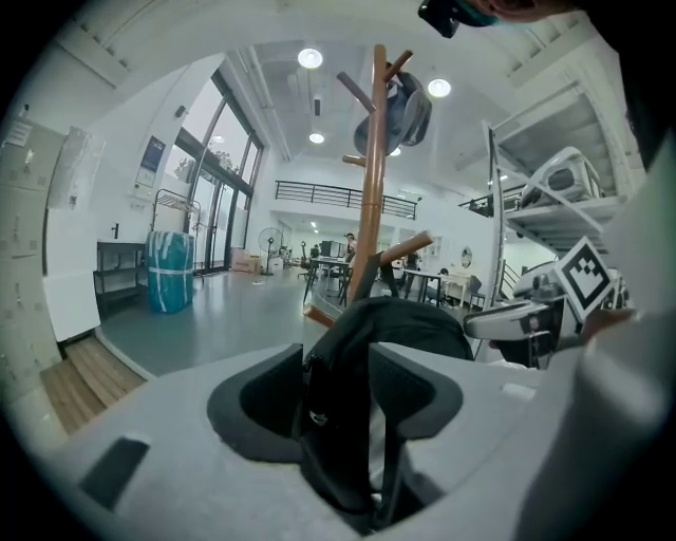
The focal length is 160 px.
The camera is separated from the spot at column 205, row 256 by 306 centimetres.
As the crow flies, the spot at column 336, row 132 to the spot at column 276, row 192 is 306 centimetres.
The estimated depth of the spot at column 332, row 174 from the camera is 574 centimetres.
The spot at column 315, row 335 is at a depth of 158 centimetres.
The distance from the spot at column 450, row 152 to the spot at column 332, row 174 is 431 centimetres.
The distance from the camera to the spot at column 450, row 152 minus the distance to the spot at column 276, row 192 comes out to -169 centimetres.
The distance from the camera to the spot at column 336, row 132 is 433 centimetres.
